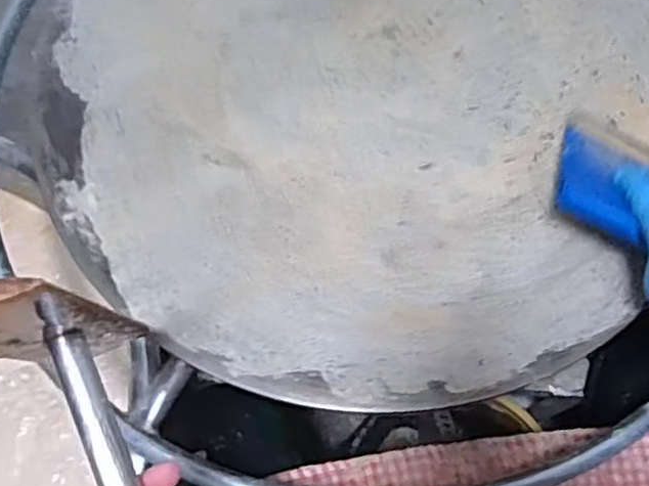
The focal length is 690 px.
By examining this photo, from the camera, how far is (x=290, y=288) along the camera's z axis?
1.723ft

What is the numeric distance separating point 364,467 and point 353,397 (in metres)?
0.128

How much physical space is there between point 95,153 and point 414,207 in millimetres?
257

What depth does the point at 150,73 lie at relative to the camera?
0.596 metres

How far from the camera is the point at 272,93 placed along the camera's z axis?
58.2cm

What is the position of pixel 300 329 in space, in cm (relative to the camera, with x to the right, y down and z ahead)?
(-1.5, 6.2, 51.4)

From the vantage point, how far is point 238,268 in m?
0.534

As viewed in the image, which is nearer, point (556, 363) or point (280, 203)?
point (556, 363)

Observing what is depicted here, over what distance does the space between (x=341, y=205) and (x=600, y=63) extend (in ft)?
0.845

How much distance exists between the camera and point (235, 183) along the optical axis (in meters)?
0.556

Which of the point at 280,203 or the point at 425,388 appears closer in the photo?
the point at 425,388

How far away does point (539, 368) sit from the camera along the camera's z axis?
0.494m

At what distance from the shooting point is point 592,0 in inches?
23.28

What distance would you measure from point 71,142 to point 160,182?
8.1 centimetres

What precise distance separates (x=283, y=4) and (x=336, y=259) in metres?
0.242

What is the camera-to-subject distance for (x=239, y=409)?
621 mm

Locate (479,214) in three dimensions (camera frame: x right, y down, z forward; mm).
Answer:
(123, -23, 531)

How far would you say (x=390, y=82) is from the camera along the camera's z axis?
0.579 meters

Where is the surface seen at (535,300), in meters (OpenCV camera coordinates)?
(0.160, 0.043, 0.509)

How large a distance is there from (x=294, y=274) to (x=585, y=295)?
0.721 ft
